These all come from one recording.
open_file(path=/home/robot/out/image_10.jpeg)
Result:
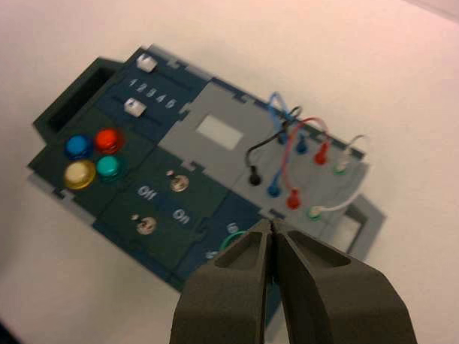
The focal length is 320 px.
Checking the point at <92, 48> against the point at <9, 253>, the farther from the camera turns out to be the point at <92, 48>.
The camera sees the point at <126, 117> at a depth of 37.7 centimetres.
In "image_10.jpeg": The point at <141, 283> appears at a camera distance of 38.8 centimetres.
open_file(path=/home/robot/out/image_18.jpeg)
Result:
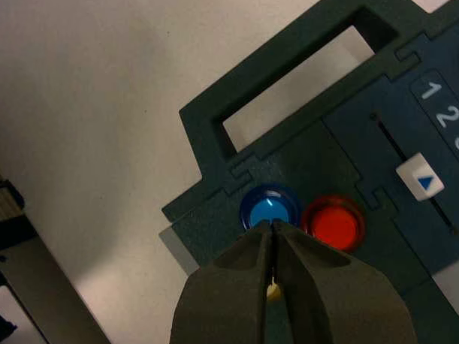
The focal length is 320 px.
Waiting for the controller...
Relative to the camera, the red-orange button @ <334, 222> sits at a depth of 15.6 centimetres.
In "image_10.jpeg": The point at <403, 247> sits 36.6 centimetres from the camera.
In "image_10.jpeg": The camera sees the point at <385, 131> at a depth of 42.6 centimetres.
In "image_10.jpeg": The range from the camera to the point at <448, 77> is 44.8 centimetres.
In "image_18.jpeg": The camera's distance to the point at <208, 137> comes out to 17.3 centimetres.
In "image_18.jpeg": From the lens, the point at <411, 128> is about 15.2 centimetres away.
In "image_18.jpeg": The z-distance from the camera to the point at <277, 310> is 17.5 centimetres.
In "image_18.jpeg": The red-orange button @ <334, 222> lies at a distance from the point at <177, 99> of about 16.7 centimetres.
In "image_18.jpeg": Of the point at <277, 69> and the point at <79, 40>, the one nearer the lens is the point at <277, 69>.
